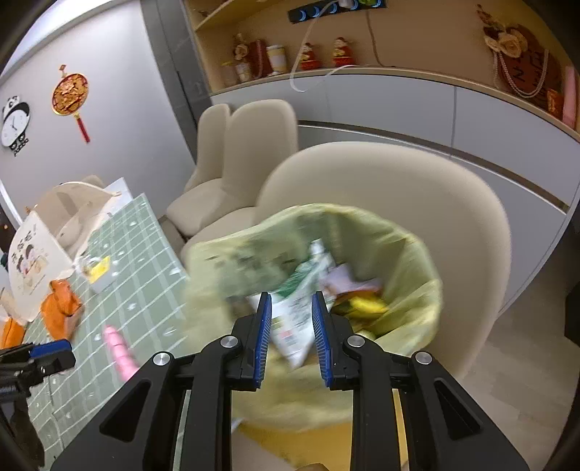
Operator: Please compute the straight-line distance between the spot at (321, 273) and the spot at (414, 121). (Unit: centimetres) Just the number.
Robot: 52.5
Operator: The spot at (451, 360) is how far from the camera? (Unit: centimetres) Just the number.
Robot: 24.0
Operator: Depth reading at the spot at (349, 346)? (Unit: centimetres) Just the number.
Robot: 7.4
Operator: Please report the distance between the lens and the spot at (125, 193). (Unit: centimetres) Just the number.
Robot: 69.4
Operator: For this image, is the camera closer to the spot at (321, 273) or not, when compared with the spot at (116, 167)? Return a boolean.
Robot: True
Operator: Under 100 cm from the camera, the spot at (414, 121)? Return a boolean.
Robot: True
